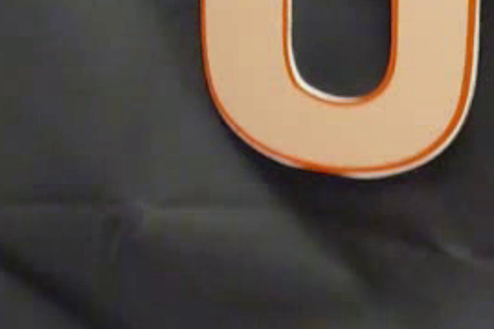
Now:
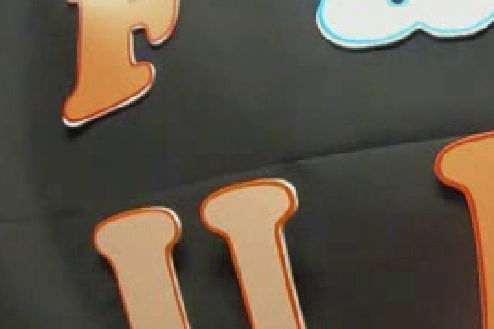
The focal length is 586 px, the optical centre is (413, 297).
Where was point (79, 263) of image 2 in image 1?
out of view
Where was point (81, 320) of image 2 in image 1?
[137, 28]
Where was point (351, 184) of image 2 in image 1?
out of view
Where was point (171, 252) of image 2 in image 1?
out of view
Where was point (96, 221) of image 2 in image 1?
out of view
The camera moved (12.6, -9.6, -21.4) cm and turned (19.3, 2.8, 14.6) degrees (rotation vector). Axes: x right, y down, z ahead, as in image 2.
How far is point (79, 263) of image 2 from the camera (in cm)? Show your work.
Match in image 1: out of view, so can't triangulate
Depth ≈ 78.6 cm
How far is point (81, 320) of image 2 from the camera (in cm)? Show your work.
Match in image 1: (137, 28)
Lens distortion: too large to triangulate
Depth ≈ 79.0 cm
